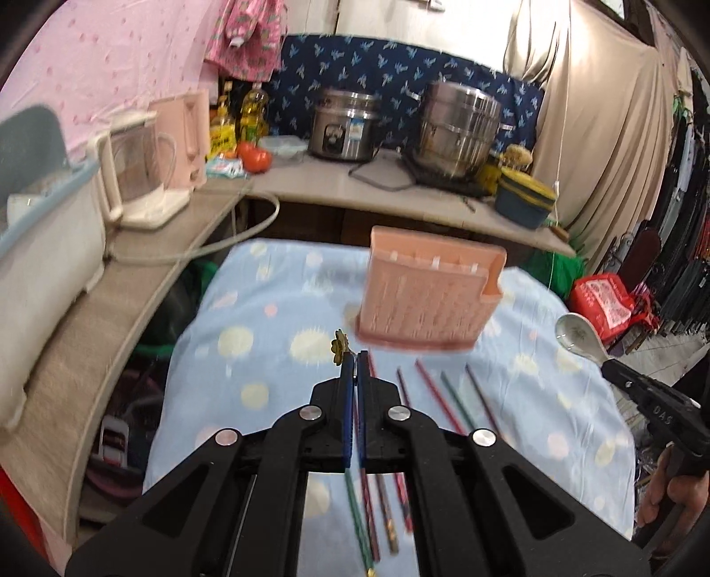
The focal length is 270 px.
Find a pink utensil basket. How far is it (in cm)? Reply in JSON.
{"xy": [428, 295], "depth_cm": 31.6}
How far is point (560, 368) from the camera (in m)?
0.365
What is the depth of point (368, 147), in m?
0.886
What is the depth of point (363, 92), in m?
0.928
